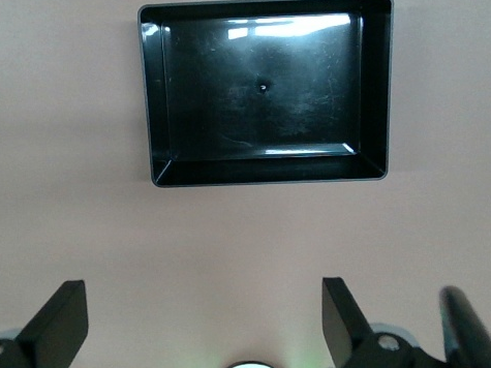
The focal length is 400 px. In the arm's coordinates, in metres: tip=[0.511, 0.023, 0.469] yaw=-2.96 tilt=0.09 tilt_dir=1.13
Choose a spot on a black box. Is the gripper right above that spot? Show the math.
Black box: pixel (152, 106)
Spot straight below the gripper: (237, 119)
Offset right in the picture ≈ -0.120 m
Offset up in the picture ≈ 0.026 m
Picture right, in the arm's axes = (cos(yaw), sin(yaw)) = (cos(-2.96), sin(-2.96)) = (-0.984, -0.181)
Picture up, in the arm's axes = (-sin(yaw), cos(yaw)) = (0.181, -0.984)
Move = offset right · picture right + offset up · picture up = -0.120 · (-0.984, -0.181) + 0.026 · (0.181, -0.984) = (0.123, -0.004) m
Goal = tip + move = (0.511, 0.023) + (0.123, -0.004) = (0.634, 0.019) m
Length of the move = √(0.123² + (-0.004)²) = 0.123 m
Lined up (within 0.02 m)? 0.123 ≥ 0.02, so no
